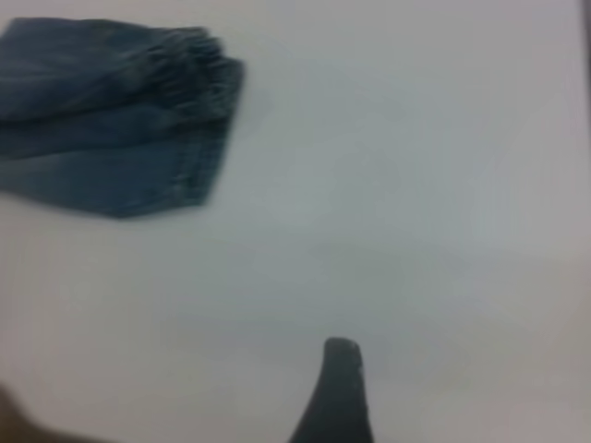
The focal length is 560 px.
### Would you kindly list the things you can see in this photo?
I can see a folded dark blue cloth on a pale surface, a dark gripper-like tip at the bottom, and a brownish edge in the lower left corner.

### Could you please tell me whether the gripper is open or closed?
Unclear; only one tip clearly shows

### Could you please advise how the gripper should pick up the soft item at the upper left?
Pinch a raised fold gently

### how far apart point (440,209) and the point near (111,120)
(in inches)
Just about 13 in.

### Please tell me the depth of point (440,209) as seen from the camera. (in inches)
Approximately 20 in.

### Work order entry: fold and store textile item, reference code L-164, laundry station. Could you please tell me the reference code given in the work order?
The reference code in the work order is L-164.

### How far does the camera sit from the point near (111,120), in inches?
22 in.

